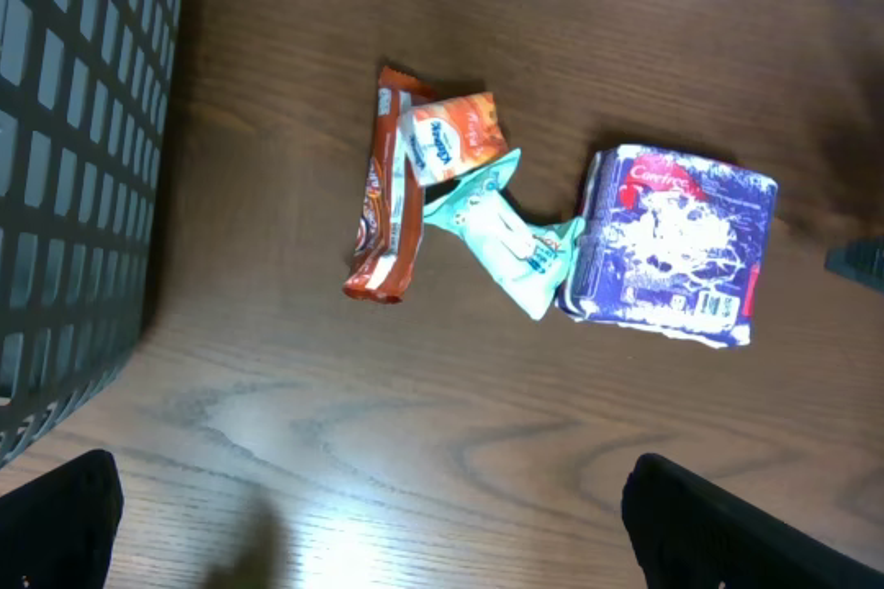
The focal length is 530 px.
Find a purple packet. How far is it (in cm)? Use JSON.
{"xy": [676, 205], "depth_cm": 36.0}
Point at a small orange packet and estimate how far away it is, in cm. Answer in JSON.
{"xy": [451, 128], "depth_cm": 36.2}
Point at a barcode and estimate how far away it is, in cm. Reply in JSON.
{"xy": [716, 305], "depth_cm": 36.5}
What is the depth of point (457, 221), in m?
0.376
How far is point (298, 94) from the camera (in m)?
0.404
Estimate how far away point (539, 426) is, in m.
0.418
